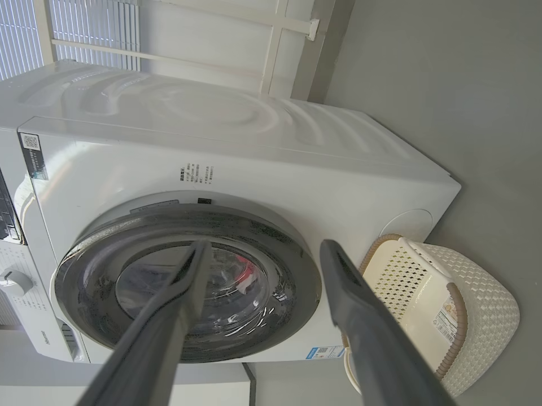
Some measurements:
Query: In this photo, does the spot at pixel (505, 230) lie less than 100 cm from the point the shot was taken from?
Result: Yes
Query: Tell me the distance between the camera and the spot at pixel (377, 108). I need it in centimeters. Answer in a sentence.
Result: Along the camera's viewing axis, the spot at pixel (377, 108) is 83.0 cm out.
Query: From where the camera stands, is the spot at pixel (18, 187) or the spot at pixel (254, 83) closer? Answer in a sentence.
Result: Looking at the spot at pixel (18, 187) and the spot at pixel (254, 83), what sits nearer the lens is the spot at pixel (18, 187).
Query: distance from the spot at pixel (254, 83) to the spot at pixel (377, 108), in centimeters? Answer in a sentence.
Result: The estimated distance from the spot at pixel (377, 108) to the spot at pixel (254, 83) is 66.1 cm.
Query: Is the camera closer to the spot at pixel (406, 276) than to the spot at pixel (375, 65)?
Result: Yes
Query: Estimate depth: the spot at pixel (375, 216). I need it in centimeters. Answer in a sentence.
Result: The range from the camera to the spot at pixel (375, 216) is 51.1 cm.
